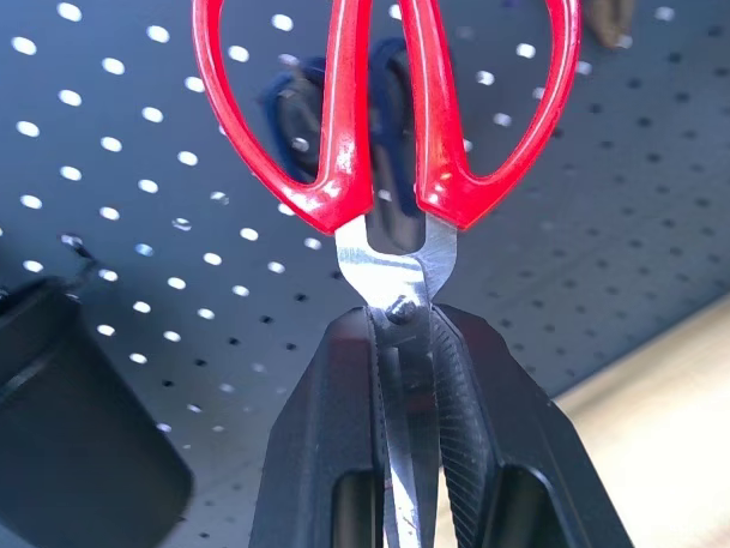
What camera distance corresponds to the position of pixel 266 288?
248mm

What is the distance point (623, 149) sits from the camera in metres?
0.254

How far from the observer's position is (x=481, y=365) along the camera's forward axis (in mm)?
74

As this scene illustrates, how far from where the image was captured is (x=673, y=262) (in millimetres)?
298

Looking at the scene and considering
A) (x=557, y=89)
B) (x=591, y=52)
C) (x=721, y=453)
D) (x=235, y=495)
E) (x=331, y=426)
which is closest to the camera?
(x=331, y=426)

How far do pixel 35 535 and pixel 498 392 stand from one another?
0.213 m

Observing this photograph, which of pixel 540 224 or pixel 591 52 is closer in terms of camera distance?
pixel 591 52

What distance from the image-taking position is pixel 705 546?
23.6 cm

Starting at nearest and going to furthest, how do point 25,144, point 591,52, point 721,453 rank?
point 25,144 < point 591,52 < point 721,453

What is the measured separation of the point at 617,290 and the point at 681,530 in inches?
5.36

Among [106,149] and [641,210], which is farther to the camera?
[641,210]

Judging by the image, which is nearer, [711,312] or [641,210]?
[641,210]

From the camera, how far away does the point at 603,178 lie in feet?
0.854

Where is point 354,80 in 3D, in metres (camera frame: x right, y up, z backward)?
(-0.002, 0.039, -0.095)

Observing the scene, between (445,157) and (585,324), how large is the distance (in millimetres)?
254

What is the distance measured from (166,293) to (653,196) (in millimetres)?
276

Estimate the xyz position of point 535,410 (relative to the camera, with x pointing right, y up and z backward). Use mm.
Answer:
(24, -19, -67)

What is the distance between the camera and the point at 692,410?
285 millimetres

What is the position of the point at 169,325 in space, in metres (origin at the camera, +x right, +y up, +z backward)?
(-0.103, -0.027, -0.247)

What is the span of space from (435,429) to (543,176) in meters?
0.195

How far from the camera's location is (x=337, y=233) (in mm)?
97

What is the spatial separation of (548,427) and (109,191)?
21.2 centimetres

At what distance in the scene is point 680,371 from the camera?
30.6cm
